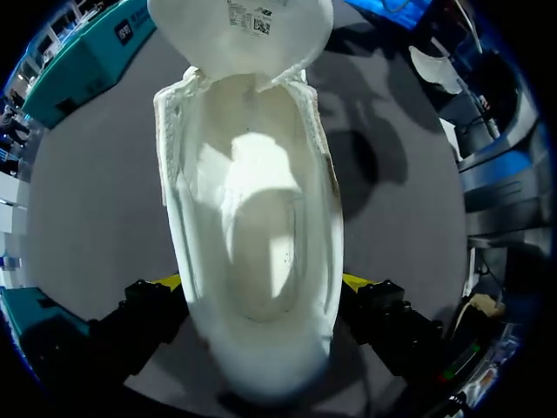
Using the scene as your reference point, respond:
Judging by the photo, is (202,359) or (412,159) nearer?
(202,359)

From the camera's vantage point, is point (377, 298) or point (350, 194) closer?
point (377, 298)

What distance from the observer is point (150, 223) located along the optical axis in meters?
0.155

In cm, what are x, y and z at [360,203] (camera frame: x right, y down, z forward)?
(8.9, -0.5, 17.2)

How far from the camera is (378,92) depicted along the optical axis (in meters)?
0.202

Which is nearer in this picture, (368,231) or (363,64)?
(368,231)

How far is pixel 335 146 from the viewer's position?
0.180 m

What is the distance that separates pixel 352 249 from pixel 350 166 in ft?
0.277

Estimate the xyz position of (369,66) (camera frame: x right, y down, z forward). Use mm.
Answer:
(168, -245, 214)

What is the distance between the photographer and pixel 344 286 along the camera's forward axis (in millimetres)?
85

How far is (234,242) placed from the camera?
0.484ft

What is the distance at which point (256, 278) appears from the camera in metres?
0.144

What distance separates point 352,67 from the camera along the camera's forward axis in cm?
20.8

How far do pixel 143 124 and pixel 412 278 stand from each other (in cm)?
38.0

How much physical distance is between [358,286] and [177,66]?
33.4 cm

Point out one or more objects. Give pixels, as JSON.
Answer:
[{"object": "tongue", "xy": [239, 30]}]

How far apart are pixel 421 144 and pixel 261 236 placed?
0.261 meters

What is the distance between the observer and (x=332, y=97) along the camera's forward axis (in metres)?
0.192
